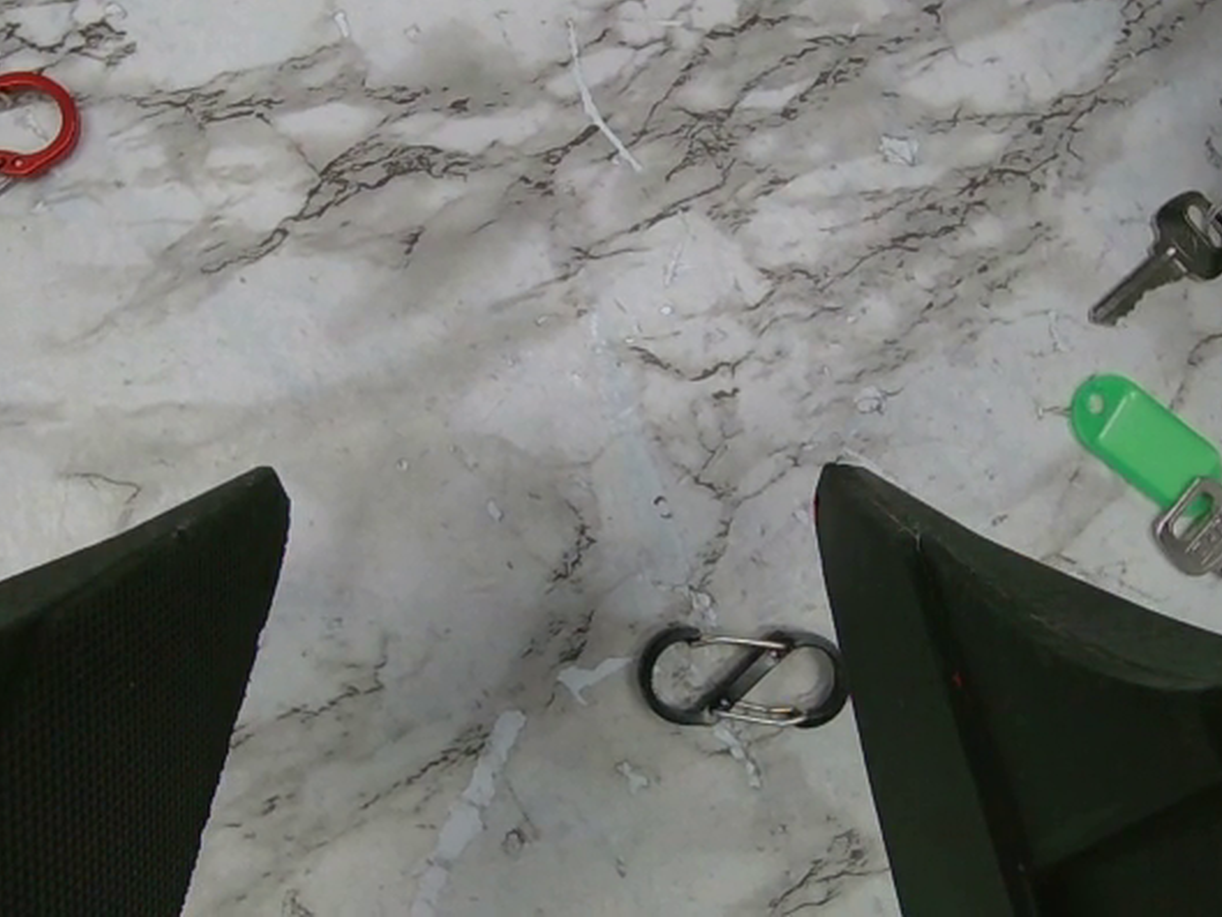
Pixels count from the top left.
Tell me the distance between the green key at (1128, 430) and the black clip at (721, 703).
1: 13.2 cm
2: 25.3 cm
1
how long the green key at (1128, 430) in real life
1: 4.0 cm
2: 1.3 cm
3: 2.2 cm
1
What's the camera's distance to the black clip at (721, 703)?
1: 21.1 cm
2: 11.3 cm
1
